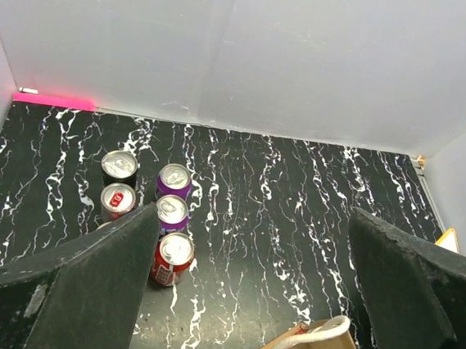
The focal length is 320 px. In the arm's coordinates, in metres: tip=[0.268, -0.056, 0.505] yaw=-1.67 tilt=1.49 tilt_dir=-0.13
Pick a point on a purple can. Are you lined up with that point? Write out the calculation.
Purple can: at (174, 213)
Spot straight below the gripper: (148, 343)
Gap right in the image ≈ -0.003 m
Gap up in the image ≈ 0.185 m
Image right, in the arm's axes = (cos(yaw), sin(yaw)) = (cos(-1.67), sin(-1.67)) = (-0.099, -0.995)
Image up, in the arm's axes = (-sin(yaw), cos(yaw)) = (0.995, -0.099)
Move = gap right × image right + gap up × image up = -0.003 × (-0.099, -0.995) + 0.185 × (0.995, -0.099) = (0.184, -0.015) m
Goal = tip + move = (0.268, -0.056) + (0.184, -0.015) = (0.452, -0.071) m
Distance to move = √(0.184² + (-0.015)²) = 0.185 m
Lined up (within 0.02 m)? 0.185 ≥ 0.02, so no
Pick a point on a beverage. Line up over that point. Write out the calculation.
Beverage: at (117, 197)
Spot straight below the gripper: (148, 343)
Gap right in the image ≈ -0.096 m
Gap up in the image ≈ 0.187 m
Image right, in the arm's axes = (cos(yaw), sin(yaw)) = (cos(-1.67), sin(-1.67)) = (-0.099, -0.995)
Image up, in the arm's axes = (-sin(yaw), cos(yaw)) = (0.995, -0.099)
Move = gap right × image right + gap up × image up = -0.096 × (-0.099, -0.995) + 0.187 × (0.995, -0.099) = (0.196, 0.077) m
Goal = tip + move = (0.268, -0.056) + (0.196, 0.077) = (0.464, 0.021) m
Distance to move = √(0.196² + 0.077²) = 0.211 m
Lined up before the move (within 0.02 m)? 0.211 ≥ 0.02, so no
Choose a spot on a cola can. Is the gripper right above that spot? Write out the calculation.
Cola can: at (175, 248)
Spot straight below the gripper: (148, 343)
Gap right in the image ≈ 0.008 m
Gap up in the image ≈ 0.123 m
Image right, in the arm's axes = (cos(yaw), sin(yaw)) = (cos(-1.67), sin(-1.67)) = (-0.099, -0.995)
Image up, in the arm's axes = (-sin(yaw), cos(yaw)) = (0.995, -0.099)
Move = gap right × image right + gap up × image up = 0.008 × (-0.099, -0.995) + 0.123 × (0.995, -0.099) = (0.122, -0.020) m
Goal = tip + move = (0.268, -0.056) + (0.122, -0.020) = (0.390, -0.076) m
Distance to move = √(0.122² + (-0.020)²) = 0.124 m
Lined up (within 0.02 m)? 0.124 ≥ 0.02, so no
